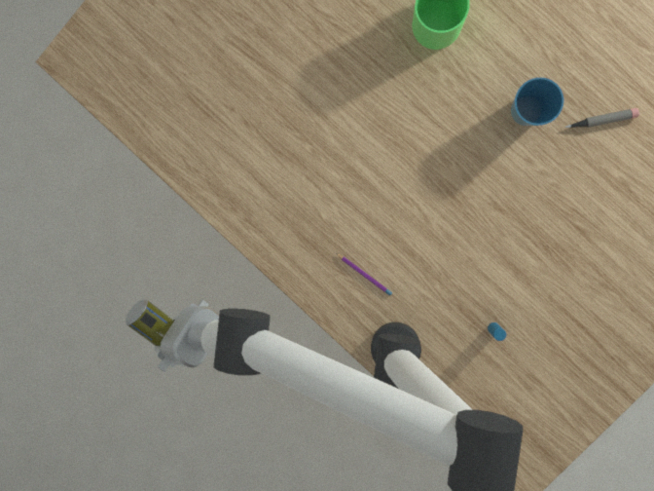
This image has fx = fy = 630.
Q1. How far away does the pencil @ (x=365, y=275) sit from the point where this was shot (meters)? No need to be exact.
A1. 1.2

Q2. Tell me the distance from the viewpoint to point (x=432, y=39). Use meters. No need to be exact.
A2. 1.1

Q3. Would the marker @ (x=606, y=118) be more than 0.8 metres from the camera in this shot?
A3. Yes.

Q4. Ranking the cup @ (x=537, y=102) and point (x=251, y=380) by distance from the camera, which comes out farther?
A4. point (x=251, y=380)

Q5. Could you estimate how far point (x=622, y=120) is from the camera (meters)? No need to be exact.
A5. 1.1

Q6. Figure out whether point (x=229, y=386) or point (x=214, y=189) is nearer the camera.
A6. point (x=214, y=189)

